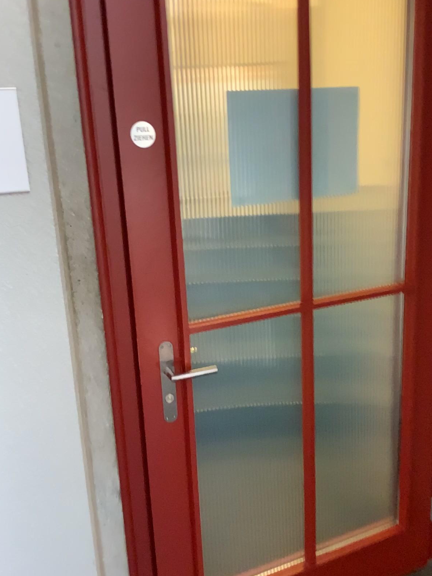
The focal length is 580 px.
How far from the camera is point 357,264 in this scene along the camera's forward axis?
1755 mm

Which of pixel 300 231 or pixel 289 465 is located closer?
pixel 300 231

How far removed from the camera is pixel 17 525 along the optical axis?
4.63 feet

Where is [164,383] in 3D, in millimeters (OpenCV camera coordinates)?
(-137, 255, 1540)

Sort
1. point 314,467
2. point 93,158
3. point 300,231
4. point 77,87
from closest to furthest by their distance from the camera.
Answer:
point 77,87 < point 93,158 < point 300,231 < point 314,467

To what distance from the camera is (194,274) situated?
1538mm

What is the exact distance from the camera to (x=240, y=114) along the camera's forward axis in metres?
1.51

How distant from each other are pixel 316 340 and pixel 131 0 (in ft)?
3.46

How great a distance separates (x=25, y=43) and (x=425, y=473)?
1850mm

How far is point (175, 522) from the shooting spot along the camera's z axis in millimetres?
1661

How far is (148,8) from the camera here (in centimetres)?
131

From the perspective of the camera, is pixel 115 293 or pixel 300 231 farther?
pixel 300 231

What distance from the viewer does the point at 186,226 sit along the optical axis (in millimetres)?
1521

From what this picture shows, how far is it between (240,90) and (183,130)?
0.60 feet

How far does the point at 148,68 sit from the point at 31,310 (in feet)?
2.04

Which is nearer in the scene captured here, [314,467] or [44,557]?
[44,557]

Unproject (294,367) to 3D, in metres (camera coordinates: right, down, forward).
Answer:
(0.23, 0.23, 1.70)

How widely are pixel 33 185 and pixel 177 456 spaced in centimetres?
83

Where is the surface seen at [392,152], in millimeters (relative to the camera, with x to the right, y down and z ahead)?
(537, -411, 1737)

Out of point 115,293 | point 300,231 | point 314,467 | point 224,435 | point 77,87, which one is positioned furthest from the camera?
point 314,467

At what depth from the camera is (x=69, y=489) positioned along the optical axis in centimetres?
144

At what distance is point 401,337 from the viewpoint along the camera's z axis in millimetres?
1878

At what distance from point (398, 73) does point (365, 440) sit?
1170 mm
